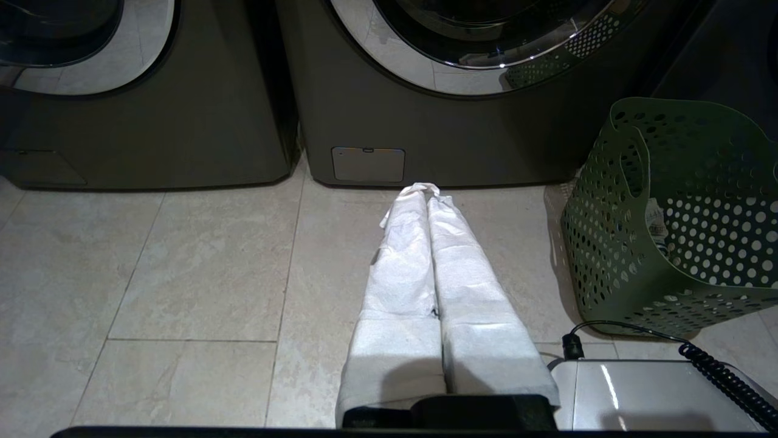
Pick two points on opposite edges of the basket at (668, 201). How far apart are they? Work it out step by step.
Real span ≈ 43.1 cm
Edge pixels: (668, 99), (668, 335)
Apparent span = 335 - 99 = 236 px
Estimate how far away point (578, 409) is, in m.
0.47
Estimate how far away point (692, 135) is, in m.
0.76
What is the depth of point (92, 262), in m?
0.84
